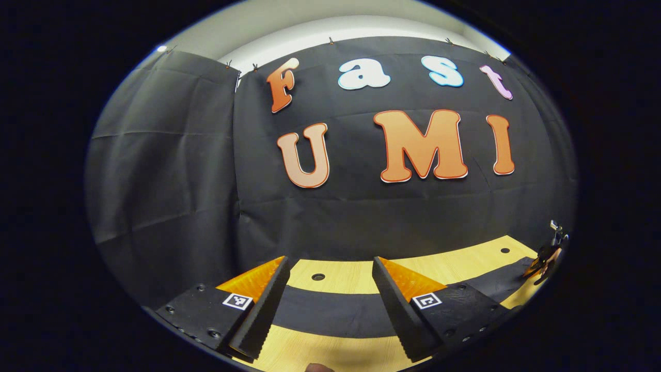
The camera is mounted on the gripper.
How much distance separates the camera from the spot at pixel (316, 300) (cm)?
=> 40.7 cm
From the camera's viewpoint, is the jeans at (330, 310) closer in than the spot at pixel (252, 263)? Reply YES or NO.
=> YES
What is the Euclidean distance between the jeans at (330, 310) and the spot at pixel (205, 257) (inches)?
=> 25.0 in
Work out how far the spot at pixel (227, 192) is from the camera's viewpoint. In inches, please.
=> 30.4 in
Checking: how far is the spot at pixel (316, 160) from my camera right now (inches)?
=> 29.1 in
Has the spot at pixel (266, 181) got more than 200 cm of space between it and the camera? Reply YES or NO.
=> NO
